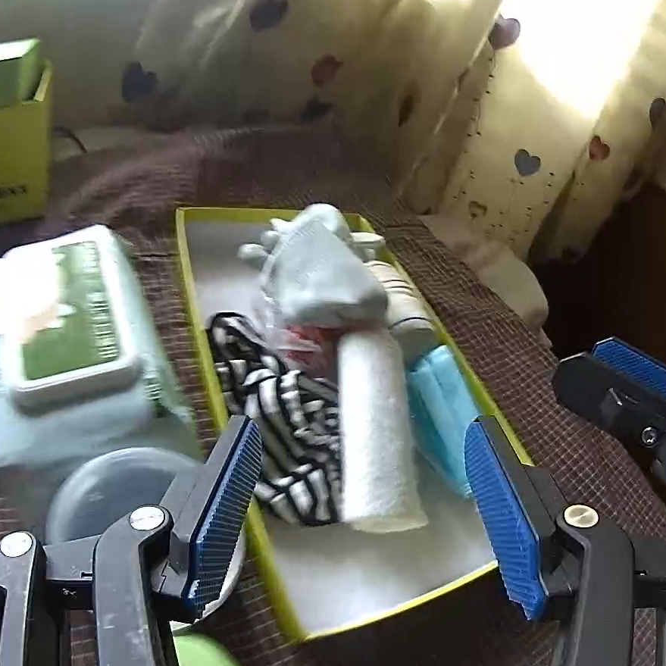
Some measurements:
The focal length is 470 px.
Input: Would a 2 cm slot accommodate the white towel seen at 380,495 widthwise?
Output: no
